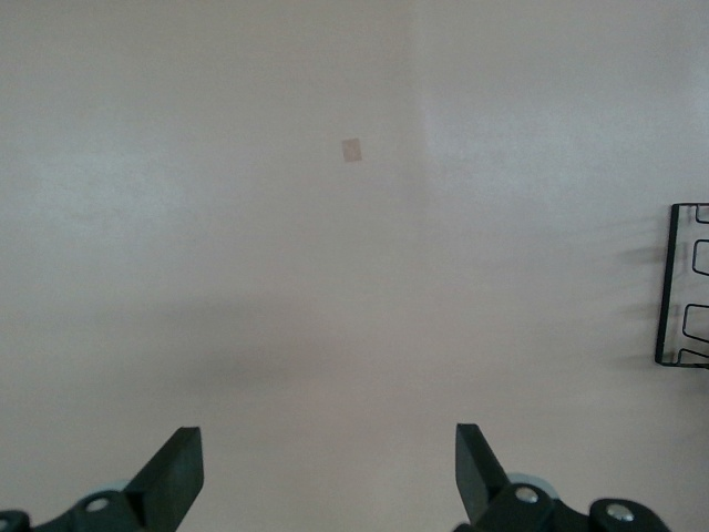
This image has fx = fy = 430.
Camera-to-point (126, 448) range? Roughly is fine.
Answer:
~0.64 m
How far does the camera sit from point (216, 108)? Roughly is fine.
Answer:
~0.58 m
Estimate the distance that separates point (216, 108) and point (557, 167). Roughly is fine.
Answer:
~0.47 m
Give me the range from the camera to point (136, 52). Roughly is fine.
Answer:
~0.57 m
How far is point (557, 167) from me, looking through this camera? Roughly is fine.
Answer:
~0.58 m
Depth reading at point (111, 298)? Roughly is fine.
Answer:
~0.61 m
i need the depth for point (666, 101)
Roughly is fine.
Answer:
~0.56 m
